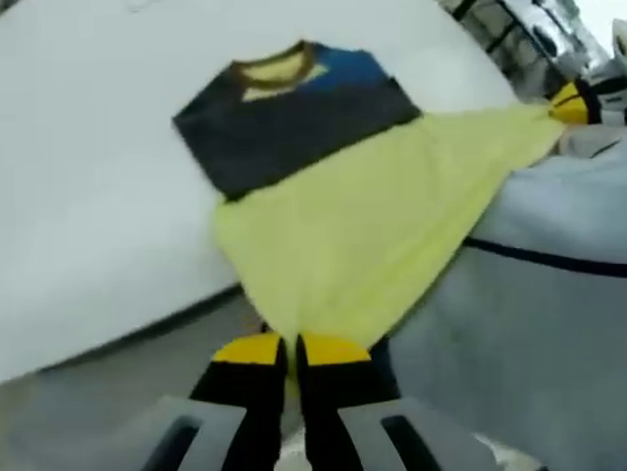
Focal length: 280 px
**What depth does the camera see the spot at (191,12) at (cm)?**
Its depth is about 34.8 cm.

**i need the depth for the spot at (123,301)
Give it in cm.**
26.0 cm, roughly.

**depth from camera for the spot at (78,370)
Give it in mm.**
The camera is 227 mm from the spot at (78,370).

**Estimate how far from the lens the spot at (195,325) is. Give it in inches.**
I'd estimate 10.9 in.

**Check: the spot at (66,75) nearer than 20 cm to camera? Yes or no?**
no

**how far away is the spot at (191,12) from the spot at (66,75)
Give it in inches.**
My estimate is 10.2 in.

